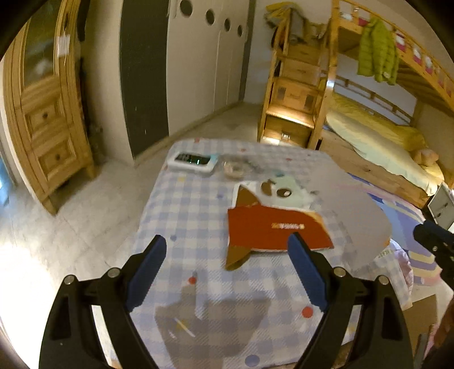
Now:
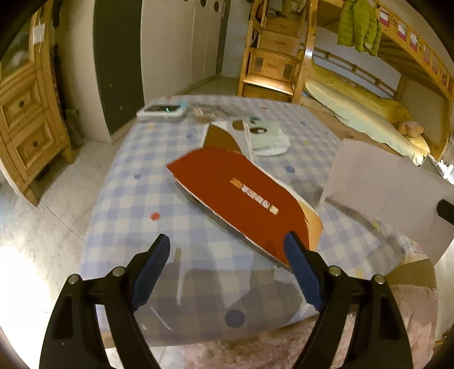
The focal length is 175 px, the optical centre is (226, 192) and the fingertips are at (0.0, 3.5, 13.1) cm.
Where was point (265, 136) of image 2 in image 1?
[291, 199]
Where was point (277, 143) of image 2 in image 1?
[302, 207]
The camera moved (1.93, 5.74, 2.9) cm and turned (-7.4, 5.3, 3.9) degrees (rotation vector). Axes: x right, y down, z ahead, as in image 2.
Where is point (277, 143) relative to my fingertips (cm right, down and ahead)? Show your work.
Same point in image 1: (302, 207)
Lens distortion: too large to triangulate
Depth by eye ~ 24.6 cm
Right of the camera ~ 7.6 cm
Down from the camera ~ -7.3 cm
Offset = (right, down, depth) - fingertips = (7.6, -7.3, 24.6) - (0.0, 3.5, 13.1) = (7.6, -10.8, 11.5) cm
Between the fingers? no
